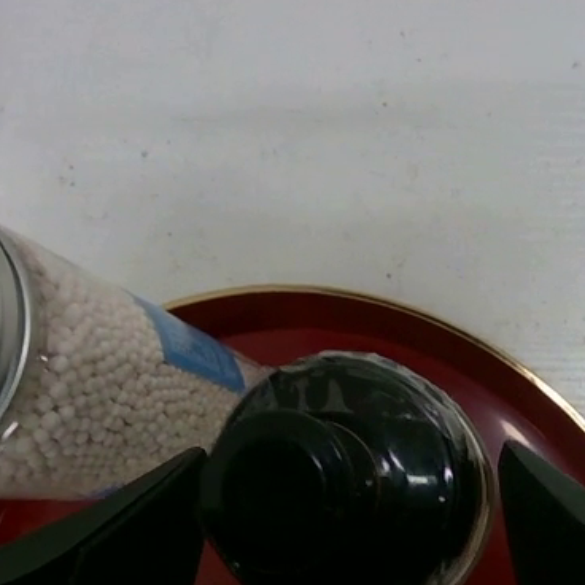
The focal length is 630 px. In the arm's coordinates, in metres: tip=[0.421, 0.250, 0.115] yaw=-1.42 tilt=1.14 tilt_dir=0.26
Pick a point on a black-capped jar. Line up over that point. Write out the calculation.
Black-capped jar: at (348, 487)
Spot straight below the gripper: (353, 458)
Gap right in the picture ≈ 0.013 m
Gap up in the picture ≈ -0.011 m
Picture right, in the arm's axes = (cos(yaw), sin(yaw)) = (cos(-1.42), sin(-1.42)) = (0.150, -0.989)
Picture up, in the arm's axes = (-sin(yaw), cos(yaw)) = (0.989, 0.150)
Move = gap right · picture right + gap up · picture up = 0.013 · (0.150, -0.989) + (-0.011) · (0.989, 0.150) = (-0.009, -0.015) m
New position = tip + move = (0.421, 0.250) + (-0.009, -0.015) = (0.412, 0.235) m
Length of the move = √((-0.009)² + (-0.015)²) = 0.017 m
Lined up already (within 0.02 m)? 0.017 < 0.02, so yes
